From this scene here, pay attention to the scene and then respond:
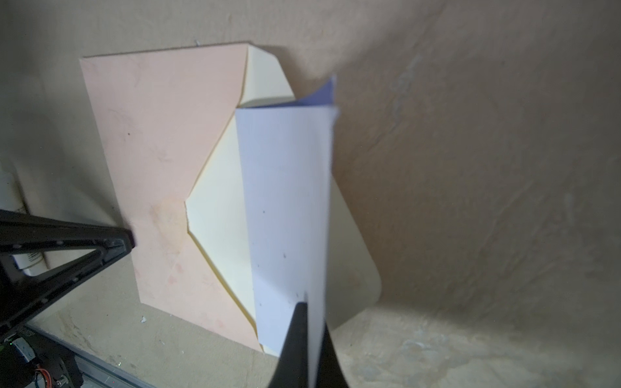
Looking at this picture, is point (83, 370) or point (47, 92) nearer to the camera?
point (47, 92)

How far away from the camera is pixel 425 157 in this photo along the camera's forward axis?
8.1 centimetres

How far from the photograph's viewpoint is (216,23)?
0.091m

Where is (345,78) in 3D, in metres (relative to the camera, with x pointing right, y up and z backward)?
(0.013, 0.040, -0.082)

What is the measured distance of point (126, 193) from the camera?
0.144 metres

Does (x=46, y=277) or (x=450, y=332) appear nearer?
(x=450, y=332)

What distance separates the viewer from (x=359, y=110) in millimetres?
83

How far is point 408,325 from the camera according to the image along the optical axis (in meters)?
0.103

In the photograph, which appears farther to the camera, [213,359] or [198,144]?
[213,359]

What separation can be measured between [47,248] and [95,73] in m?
0.097

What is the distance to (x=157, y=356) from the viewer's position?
19.5 centimetres

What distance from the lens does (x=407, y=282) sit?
0.097 metres

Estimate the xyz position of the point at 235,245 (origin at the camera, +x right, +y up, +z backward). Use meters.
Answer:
(-0.042, -0.027, -0.124)

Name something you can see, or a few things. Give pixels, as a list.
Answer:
- letter (285, 202)

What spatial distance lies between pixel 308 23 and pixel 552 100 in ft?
0.265

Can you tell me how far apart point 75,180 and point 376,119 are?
21.3cm

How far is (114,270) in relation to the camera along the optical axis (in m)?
0.178

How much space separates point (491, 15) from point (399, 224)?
68 mm
